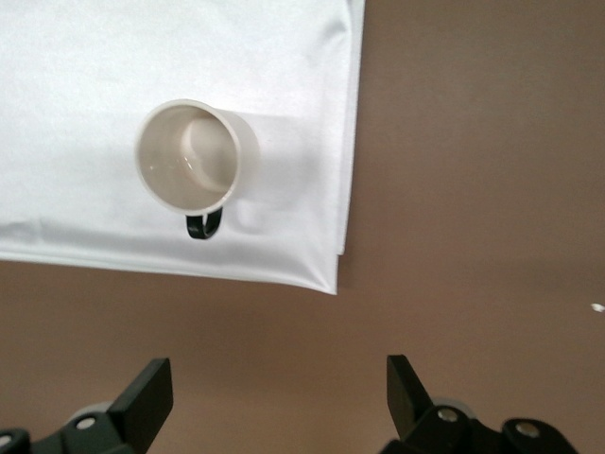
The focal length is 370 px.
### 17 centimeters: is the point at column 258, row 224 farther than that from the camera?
yes

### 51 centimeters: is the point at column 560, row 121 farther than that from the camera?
no

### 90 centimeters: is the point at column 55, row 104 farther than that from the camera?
no

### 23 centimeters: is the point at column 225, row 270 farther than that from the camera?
yes

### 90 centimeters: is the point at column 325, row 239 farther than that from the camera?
no

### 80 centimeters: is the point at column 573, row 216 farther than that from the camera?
no

